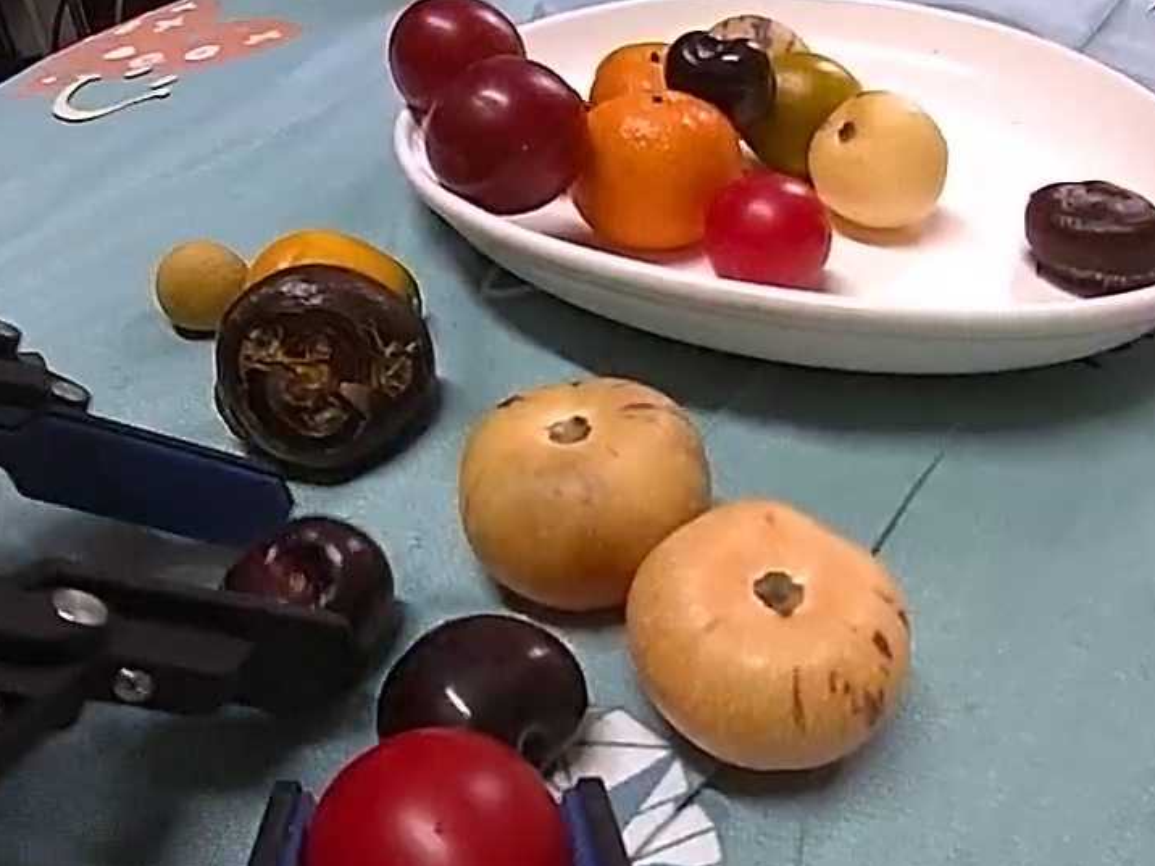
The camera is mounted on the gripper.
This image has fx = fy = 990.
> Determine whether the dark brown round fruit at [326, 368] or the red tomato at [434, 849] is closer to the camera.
The red tomato.
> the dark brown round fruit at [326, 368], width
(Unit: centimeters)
4.6 centimeters.
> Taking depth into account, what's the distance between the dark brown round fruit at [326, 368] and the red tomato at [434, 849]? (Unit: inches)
4.8 inches.
